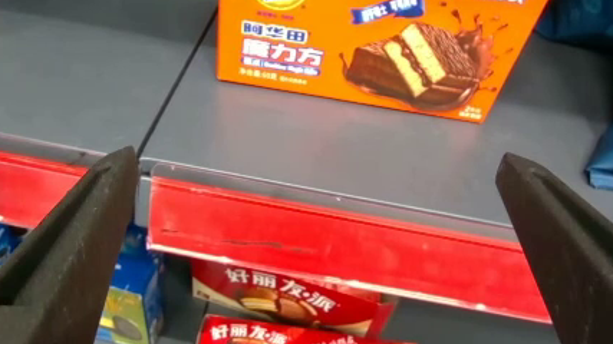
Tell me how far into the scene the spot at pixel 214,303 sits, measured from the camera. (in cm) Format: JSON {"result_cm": 66.1}
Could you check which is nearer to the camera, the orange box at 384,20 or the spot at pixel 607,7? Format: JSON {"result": "orange box at 384,20"}
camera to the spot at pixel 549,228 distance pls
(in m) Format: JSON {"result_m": 0.103}
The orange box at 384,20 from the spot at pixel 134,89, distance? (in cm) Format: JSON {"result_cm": 15.9}
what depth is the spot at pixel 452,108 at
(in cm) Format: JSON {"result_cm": 31.0}
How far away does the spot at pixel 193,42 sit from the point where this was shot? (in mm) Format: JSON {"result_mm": 340}
